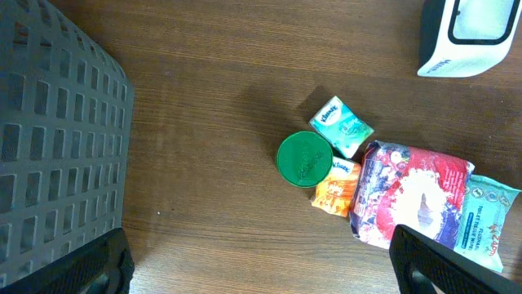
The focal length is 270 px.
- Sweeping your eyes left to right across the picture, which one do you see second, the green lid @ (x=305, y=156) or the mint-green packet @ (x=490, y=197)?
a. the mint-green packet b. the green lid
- a
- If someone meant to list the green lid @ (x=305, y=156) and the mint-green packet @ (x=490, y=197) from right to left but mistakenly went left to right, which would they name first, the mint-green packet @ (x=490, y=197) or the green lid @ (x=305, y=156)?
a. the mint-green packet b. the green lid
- b
